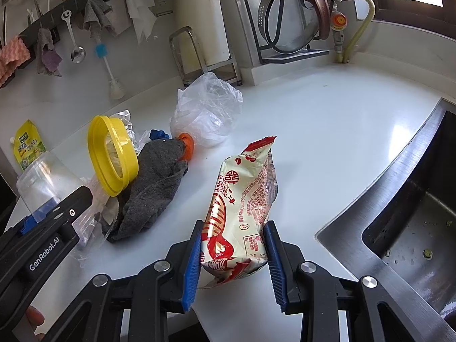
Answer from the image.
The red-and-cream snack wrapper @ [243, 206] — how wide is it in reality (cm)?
3.7 centimetres
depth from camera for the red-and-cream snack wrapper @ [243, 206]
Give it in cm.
12.3 centimetres
